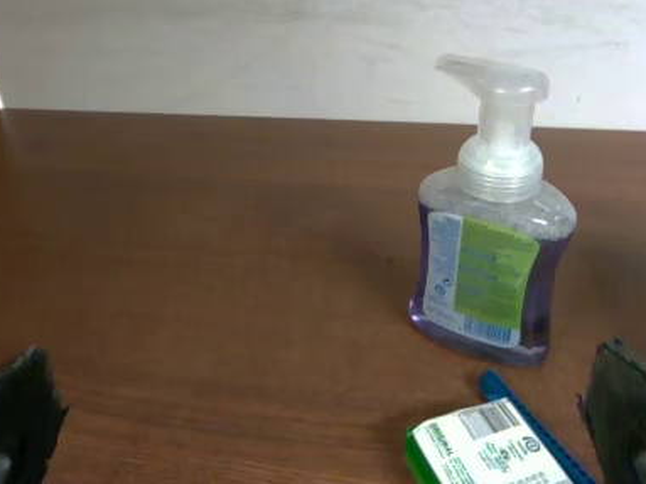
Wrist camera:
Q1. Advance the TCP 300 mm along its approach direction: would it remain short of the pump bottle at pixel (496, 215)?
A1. No.

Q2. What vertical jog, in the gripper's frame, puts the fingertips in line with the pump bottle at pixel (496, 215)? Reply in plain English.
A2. Move 63 mm down.

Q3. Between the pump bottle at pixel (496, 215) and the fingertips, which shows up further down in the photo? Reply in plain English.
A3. In the photo, the fingertips appear further down.

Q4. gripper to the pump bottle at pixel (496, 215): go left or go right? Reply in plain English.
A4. Confirmed: right.

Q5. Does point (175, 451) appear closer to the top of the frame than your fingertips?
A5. No.

